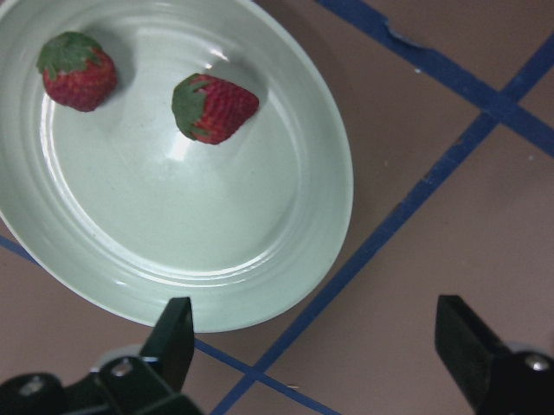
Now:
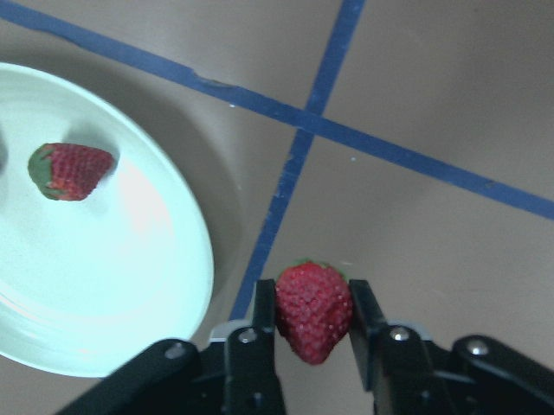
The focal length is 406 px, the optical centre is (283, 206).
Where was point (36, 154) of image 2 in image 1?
[187, 84]
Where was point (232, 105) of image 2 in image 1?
[417, 71]
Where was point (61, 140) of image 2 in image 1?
[206, 71]
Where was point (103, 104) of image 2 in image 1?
[289, 40]
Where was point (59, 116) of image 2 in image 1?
[213, 42]
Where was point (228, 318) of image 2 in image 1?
[321, 295]
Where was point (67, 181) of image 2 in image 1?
[215, 122]
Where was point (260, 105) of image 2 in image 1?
[450, 76]
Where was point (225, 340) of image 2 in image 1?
on the gripper
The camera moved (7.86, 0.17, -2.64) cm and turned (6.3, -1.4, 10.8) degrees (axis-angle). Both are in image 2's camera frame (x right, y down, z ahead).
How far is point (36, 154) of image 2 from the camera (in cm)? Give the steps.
In image 1: (187, 84)
Lens distortion: small
With the camera's turn undone = (187, 84) rotated by (-6.3, 1.4, -10.8) degrees = (183, 150)
Shift in x = 183 - 36 = 147 px
Pixels from centre = 183 - 283 = -100 px
Depth = (focal length × move right - pixels from centre × move ahead) / shift = (406 × 7.86 - (-100) × (-2.64)) / 147 = (3191.16 - 264) / 147 = 2927.16 / 147 = 19.9 cm
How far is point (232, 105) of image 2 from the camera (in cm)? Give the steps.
In image 1: (417, 71)
Lens distortion: small
With the camera's turn undone = (417, 71) rotated by (-6.3, 1.4, -10.8) degrees = (400, 95)
Shift in x = 400 - 232 = 168 px
Pixels from centre = 400 - 283 = 117 px
Depth = (focal length × move right - pixels from centre × move ahead) / shift = (406 × 7.86 - 117 × (-2.64)) / 168 = (3191.16 - (-308.88)) / 168 = 3500.04 / 168 = 20.8 cm
